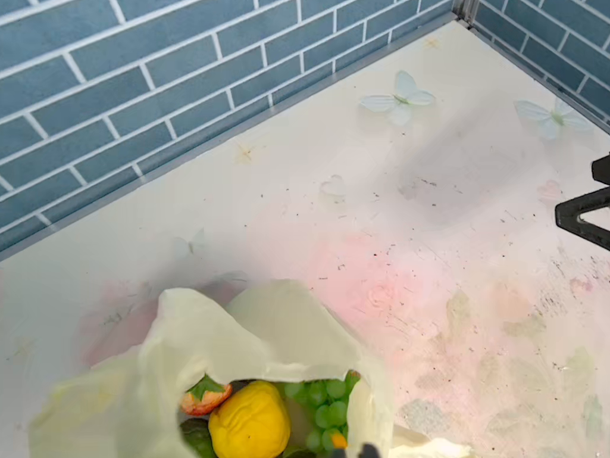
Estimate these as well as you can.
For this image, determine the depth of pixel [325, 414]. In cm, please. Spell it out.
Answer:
Thirty-six centimetres
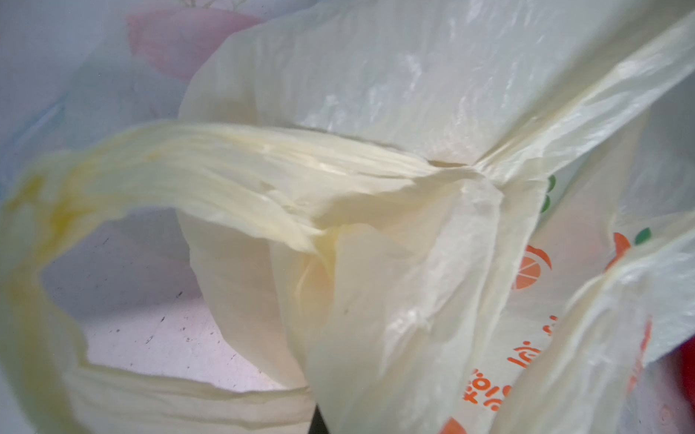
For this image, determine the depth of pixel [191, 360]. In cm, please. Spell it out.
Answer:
Sixteen centimetres
